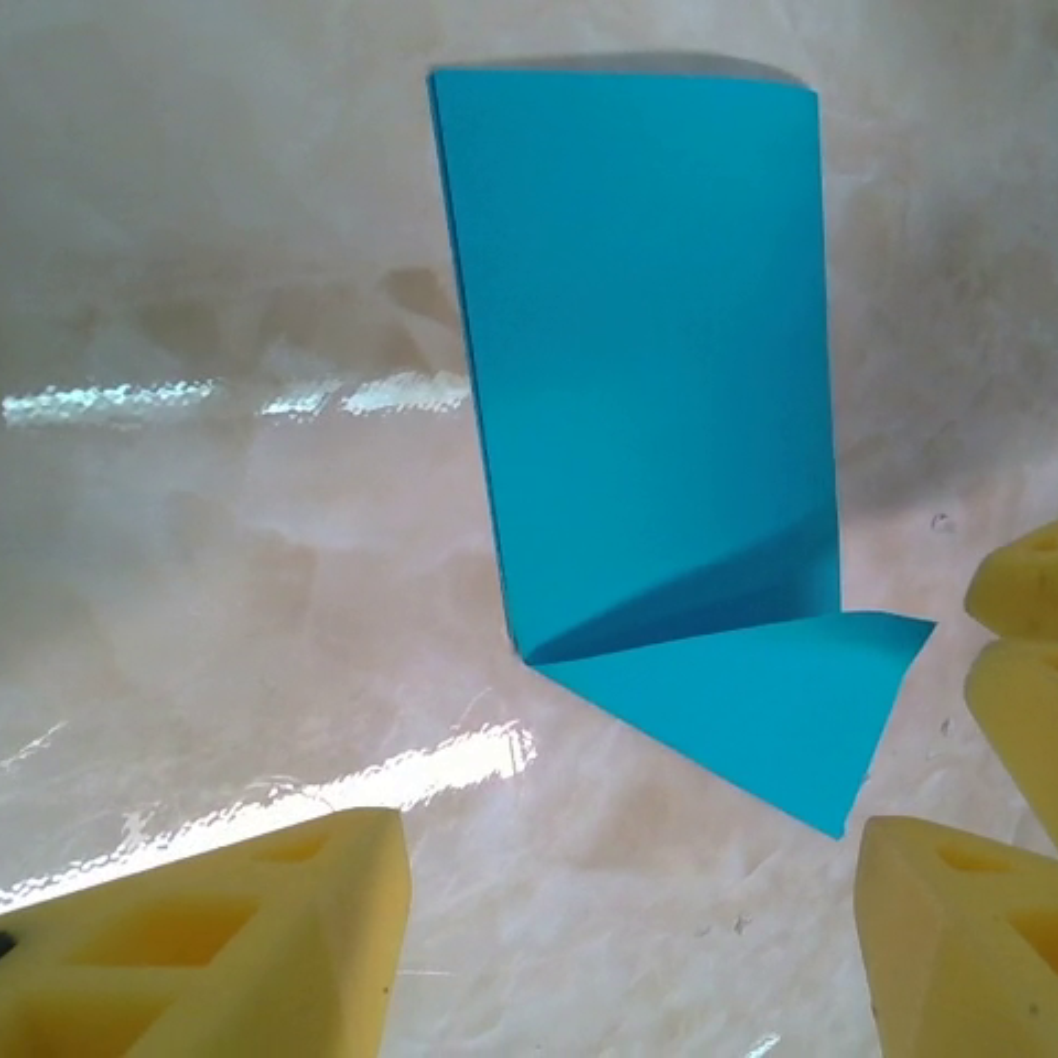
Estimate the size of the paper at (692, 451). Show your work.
Physical span ≈ 16.2 cm
Opposite edges: (635, 57), (742, 785)
Span in pixels = √((742 − 635)² + (785 − 57)²) = 736 px
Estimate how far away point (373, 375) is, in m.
0.136
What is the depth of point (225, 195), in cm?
11.8
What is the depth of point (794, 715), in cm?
22.4
